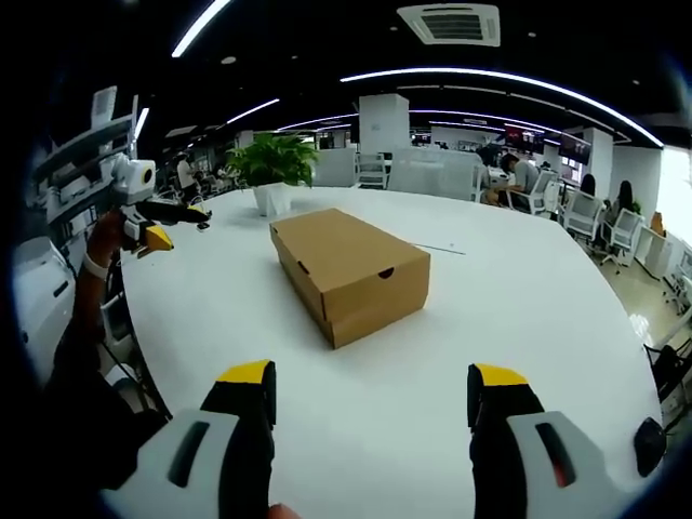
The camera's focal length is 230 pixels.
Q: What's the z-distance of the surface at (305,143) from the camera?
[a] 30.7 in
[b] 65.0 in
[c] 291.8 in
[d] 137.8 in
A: [a]
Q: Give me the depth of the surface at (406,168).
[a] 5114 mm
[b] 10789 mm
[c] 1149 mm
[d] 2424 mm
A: [c]
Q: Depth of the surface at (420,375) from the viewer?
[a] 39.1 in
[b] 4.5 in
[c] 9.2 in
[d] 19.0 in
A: [c]
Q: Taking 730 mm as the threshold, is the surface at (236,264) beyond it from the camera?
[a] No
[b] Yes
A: [a]
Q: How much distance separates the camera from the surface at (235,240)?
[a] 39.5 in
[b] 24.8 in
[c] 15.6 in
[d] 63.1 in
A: [b]
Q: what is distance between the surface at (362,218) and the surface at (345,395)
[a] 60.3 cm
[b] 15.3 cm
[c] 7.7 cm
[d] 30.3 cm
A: [a]
